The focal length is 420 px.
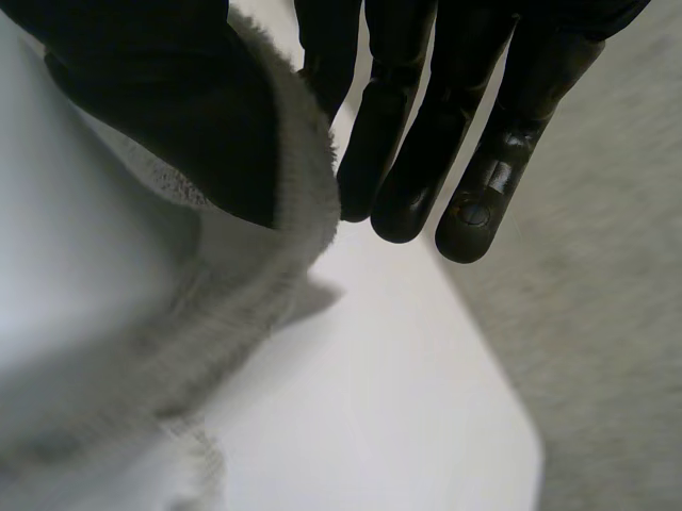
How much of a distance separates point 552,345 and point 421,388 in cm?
31.3

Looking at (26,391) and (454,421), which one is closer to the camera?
(26,391)

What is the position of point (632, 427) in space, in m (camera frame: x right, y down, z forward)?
(0.437, 0.260, 0.615)

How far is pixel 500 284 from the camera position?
2.226 ft

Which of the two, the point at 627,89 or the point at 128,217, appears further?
the point at 627,89

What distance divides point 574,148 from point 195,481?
2.018ft

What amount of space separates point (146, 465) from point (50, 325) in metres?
0.091

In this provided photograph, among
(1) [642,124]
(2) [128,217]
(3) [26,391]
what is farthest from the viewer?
(1) [642,124]

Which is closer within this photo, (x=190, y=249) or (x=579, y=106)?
(x=190, y=249)

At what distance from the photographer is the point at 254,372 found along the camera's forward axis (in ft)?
0.998

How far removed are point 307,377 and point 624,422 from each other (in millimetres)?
553

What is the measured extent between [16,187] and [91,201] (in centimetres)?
3.9

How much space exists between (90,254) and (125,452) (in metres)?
0.116

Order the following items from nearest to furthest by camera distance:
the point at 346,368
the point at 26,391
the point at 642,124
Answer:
the point at 26,391, the point at 346,368, the point at 642,124

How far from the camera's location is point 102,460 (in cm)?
21.0

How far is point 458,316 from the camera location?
0.636 meters

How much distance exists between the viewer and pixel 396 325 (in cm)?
48.5

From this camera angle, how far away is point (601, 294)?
0.606m

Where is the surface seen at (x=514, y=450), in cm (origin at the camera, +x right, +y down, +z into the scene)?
(24.2, 27.2, 57.0)

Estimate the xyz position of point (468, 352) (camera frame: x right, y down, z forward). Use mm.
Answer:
(188, 145, 600)

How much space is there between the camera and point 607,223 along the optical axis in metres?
0.587

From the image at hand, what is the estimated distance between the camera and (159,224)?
0.968 feet

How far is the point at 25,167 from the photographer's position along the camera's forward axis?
0.246 metres
